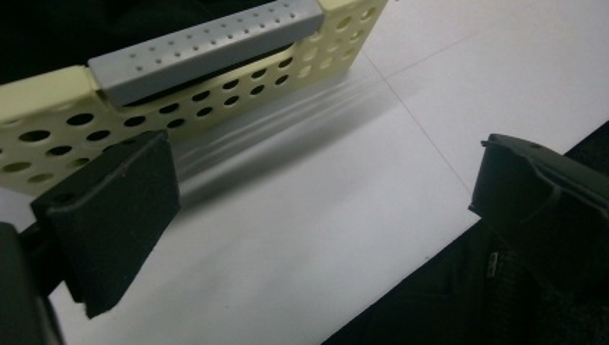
Input: Taking depth into account, what's the distance between the spot at pixel <339, 82> and the spot at pixel <430, 108> in m?
Output: 0.063 meters.
Input: Give the depth of the spot at pixel <36, 111> relative to the camera. Answer in m.
Output: 0.084 meters.
Input: Quick one: the spot at pixel <430, 108> nearer the lens than the spot at pixel <578, 189>?
Output: Nope.
Input: Would you say the spot at pixel <260, 226> or the spot at pixel <513, 39> is farther from the camera?
Output: The spot at pixel <513, 39>.
